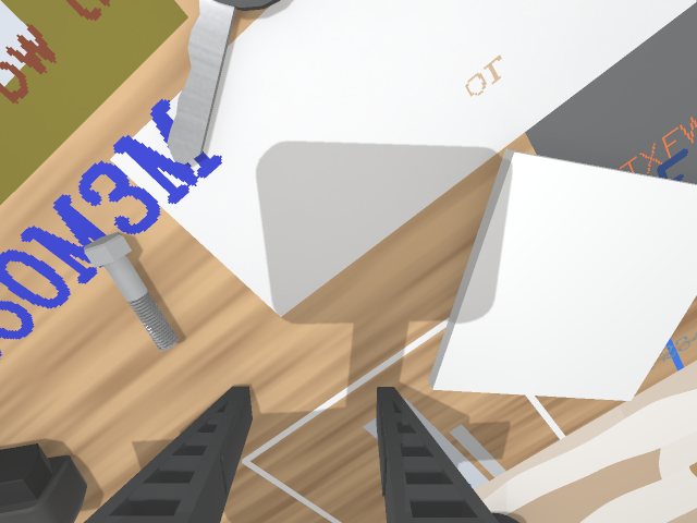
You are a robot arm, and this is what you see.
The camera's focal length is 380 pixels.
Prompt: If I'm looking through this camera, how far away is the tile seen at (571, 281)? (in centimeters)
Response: I'd say 10.2 cm.

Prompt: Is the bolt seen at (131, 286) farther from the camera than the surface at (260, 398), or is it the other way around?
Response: The surface at (260, 398) is deeper.

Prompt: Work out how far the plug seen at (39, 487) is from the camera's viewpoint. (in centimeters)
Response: Its depth is about 10.0 cm.

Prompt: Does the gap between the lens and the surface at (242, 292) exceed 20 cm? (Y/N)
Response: N.

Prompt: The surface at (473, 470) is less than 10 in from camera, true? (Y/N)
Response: Y.

